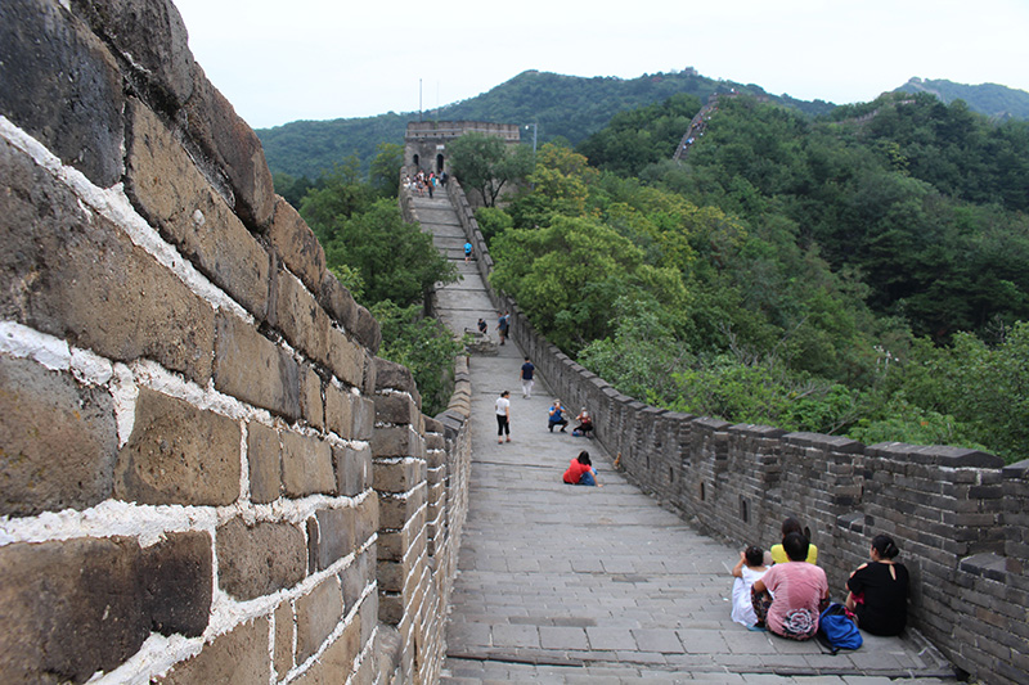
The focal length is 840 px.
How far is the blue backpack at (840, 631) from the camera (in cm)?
543.8
